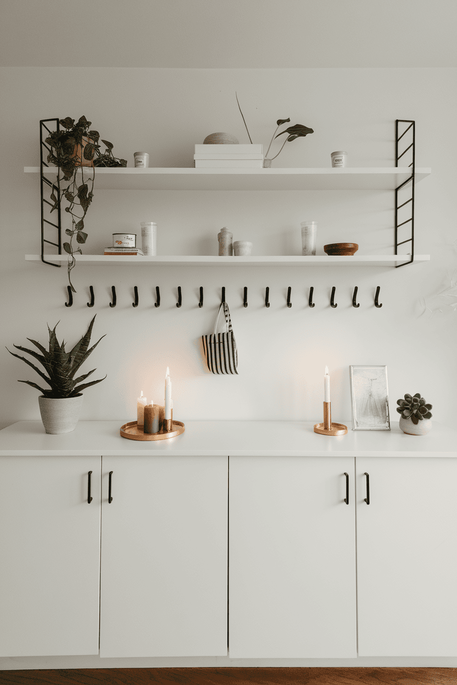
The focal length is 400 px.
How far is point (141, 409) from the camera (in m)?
1.777
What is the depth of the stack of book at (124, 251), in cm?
178.7
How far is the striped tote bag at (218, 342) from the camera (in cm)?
197.7
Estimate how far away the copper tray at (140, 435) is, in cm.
170.2
